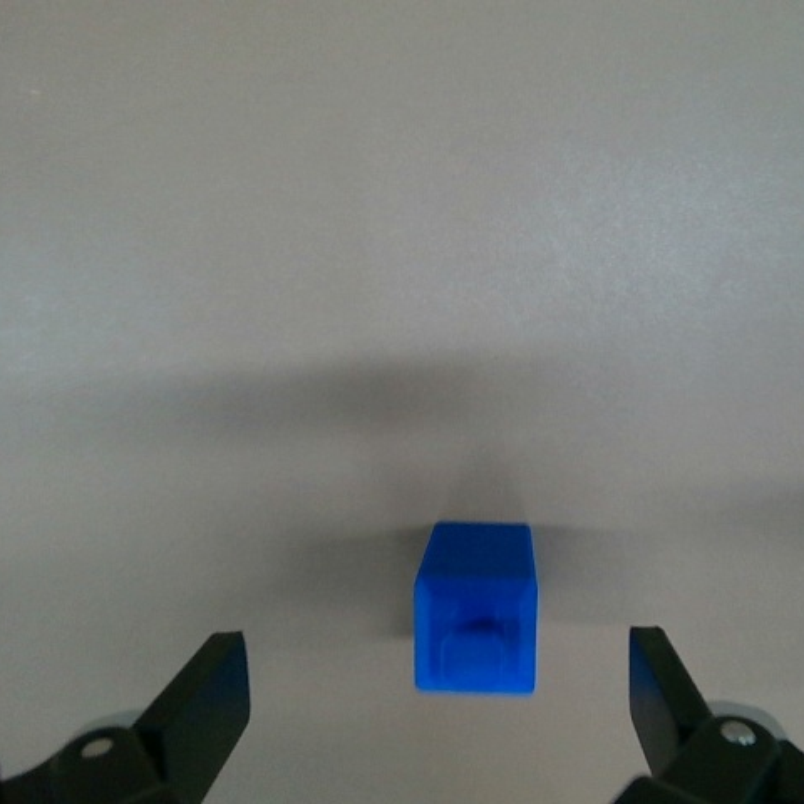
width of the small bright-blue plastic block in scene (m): 0.045
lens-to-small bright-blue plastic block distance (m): 0.235
